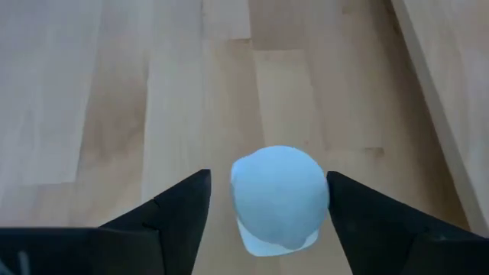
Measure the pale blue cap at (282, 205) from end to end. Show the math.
True size: about 4.4 cm
Edge pixels: (270, 147), (292, 252)
Apparent size = sqrt((292 - 270)^2 + (252 - 147)^2) = 107 px
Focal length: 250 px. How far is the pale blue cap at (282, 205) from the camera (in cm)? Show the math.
Depth = focal length * true size / apparent size = 250 * 4.4 / 107 = 10.3 cm
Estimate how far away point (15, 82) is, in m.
0.205
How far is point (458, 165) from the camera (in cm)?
15.0
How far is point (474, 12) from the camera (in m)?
0.191
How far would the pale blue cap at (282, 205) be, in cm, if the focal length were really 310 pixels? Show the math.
Depth = focal length * true size / apparent size = 310 * 4.4 / 107 = 12.7 cm
